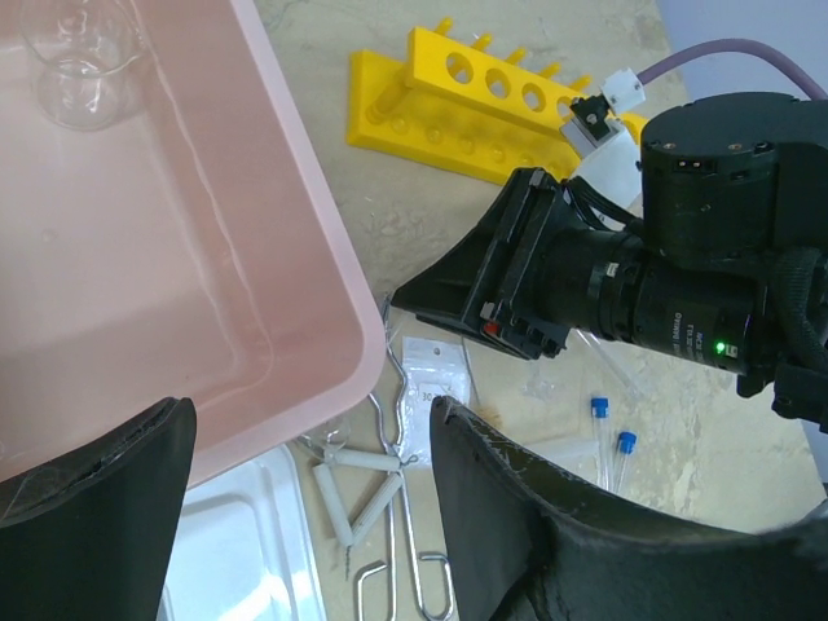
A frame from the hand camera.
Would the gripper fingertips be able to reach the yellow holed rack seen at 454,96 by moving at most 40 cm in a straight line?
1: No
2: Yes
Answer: 2
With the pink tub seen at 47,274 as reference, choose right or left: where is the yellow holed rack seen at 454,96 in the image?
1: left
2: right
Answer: 2
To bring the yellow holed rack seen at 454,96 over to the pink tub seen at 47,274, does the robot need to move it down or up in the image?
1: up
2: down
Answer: 2
